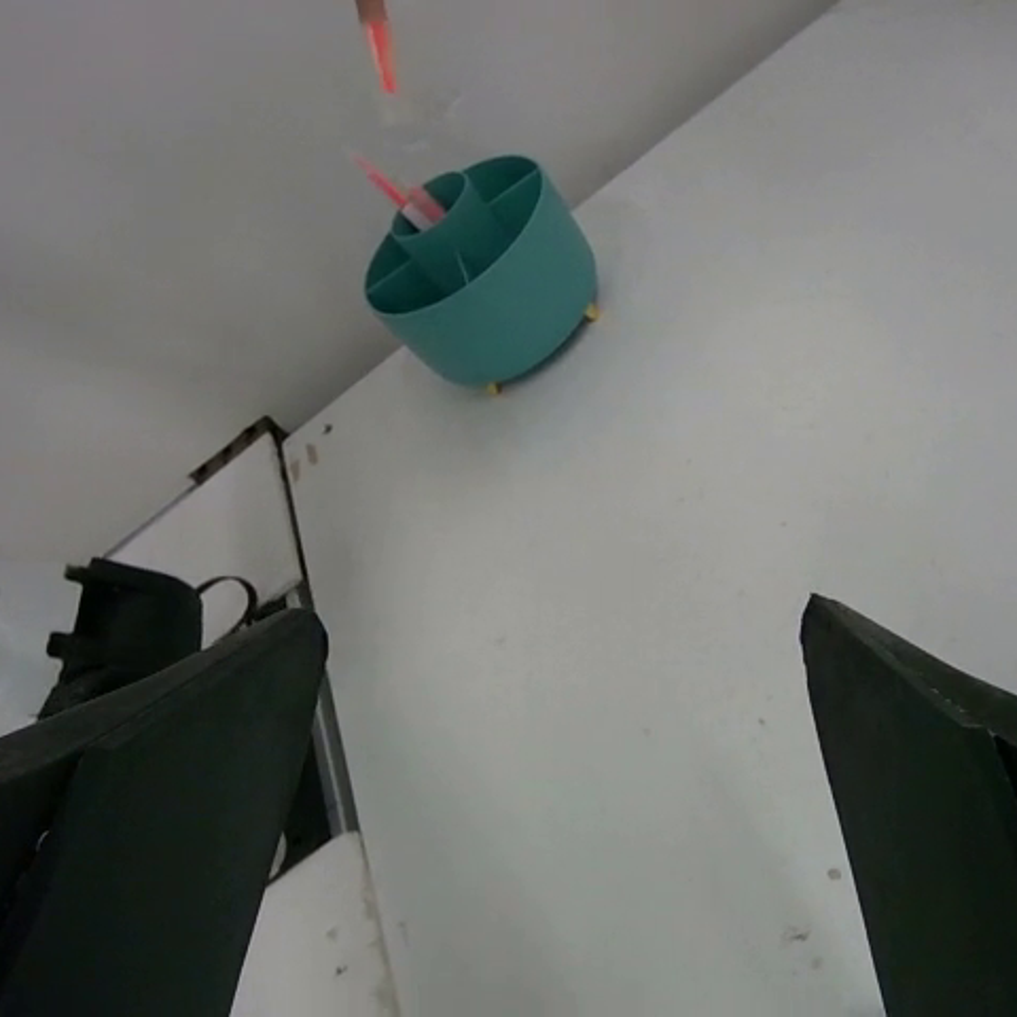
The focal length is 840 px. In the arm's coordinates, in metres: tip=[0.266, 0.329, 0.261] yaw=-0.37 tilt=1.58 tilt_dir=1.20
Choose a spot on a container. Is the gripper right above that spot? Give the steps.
Container: at (482, 263)
Going straight down, the gripper lands at: (868, 929)
Gap right in the picture ≈ -0.145 m
Gap up in the picture ≈ 0.403 m
Picture right, in the arm's axes = (cos(yaw), sin(yaw)) = (cos(-0.37), sin(-0.37)) = (0.932, -0.362)
Picture up, in the arm's axes = (-sin(yaw), cos(yaw)) = (0.362, 0.932)
Move = gap right * picture right + gap up * picture up = -0.145 * (0.932, -0.362) + 0.403 * (0.362, 0.932) = (0.011, 0.428) m
Target = tip + move = (0.266, 0.329) + (0.011, 0.428) = (0.277, 0.757) m
Distance to move = sqrt(0.011^2 + 0.428^2) = 0.428 m
Lined up (within 0.02 m)? 0.428 >= 0.02, so no
